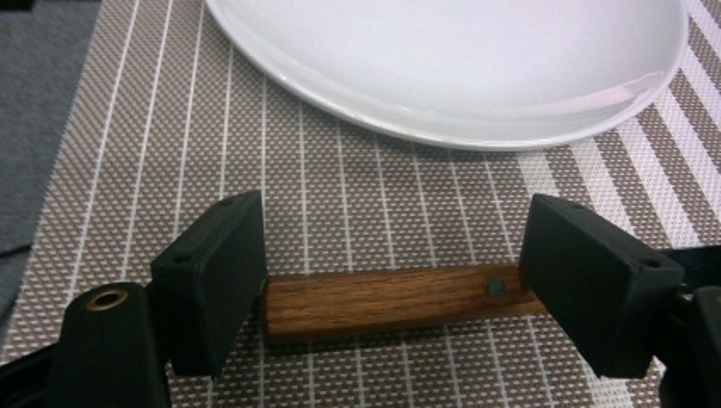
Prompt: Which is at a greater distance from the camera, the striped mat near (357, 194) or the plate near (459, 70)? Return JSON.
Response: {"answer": "plate"}

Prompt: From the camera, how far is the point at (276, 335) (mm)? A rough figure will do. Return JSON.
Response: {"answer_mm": 93}

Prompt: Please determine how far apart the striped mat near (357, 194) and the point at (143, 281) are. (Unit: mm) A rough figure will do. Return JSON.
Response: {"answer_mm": 67}

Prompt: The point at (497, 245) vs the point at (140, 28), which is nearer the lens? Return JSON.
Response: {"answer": "point at (497, 245)"}

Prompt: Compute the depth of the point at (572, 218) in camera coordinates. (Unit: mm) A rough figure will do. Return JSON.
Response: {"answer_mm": 77}

